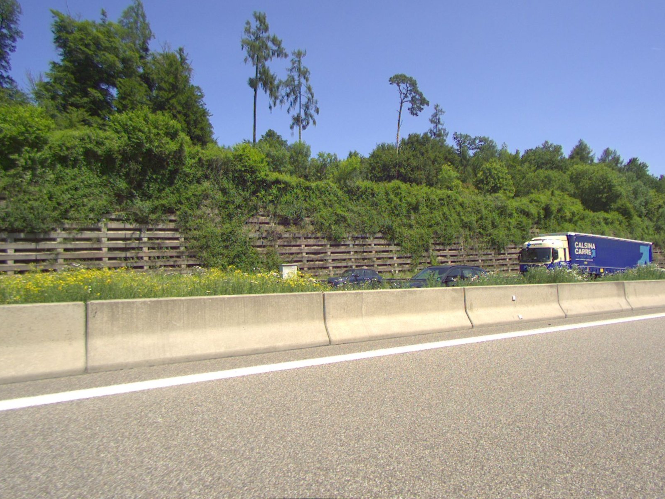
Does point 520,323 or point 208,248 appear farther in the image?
point 208,248

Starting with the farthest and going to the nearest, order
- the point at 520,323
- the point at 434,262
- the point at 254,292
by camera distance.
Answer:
1. the point at 434,262
2. the point at 520,323
3. the point at 254,292

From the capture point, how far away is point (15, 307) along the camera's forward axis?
4534mm

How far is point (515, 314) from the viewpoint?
372 inches

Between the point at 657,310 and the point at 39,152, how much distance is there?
30.2m

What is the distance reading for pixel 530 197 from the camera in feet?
174

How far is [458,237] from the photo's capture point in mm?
43531

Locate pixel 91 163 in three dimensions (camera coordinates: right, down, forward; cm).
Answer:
(-1552, -532, 2563)

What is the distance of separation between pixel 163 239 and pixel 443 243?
27.2 metres

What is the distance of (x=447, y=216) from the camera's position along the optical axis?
4268 cm

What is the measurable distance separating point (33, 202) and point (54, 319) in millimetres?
23408

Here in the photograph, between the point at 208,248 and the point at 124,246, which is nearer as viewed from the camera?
the point at 124,246

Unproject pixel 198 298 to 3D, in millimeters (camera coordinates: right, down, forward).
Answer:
(-1893, 671, 5694)

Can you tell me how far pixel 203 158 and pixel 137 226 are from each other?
6892 mm

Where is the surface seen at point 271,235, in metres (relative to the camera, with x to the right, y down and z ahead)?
(-4.79, -1.01, 31.48)

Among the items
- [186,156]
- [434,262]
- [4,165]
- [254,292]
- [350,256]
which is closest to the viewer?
[254,292]

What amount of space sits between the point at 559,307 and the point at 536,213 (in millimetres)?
47009

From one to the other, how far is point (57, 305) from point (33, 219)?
2307 cm

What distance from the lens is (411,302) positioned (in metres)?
8.00

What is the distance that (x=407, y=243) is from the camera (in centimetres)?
3924

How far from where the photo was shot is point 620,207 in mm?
66200

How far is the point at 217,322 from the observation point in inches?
231

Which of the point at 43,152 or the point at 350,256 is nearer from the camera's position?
the point at 43,152
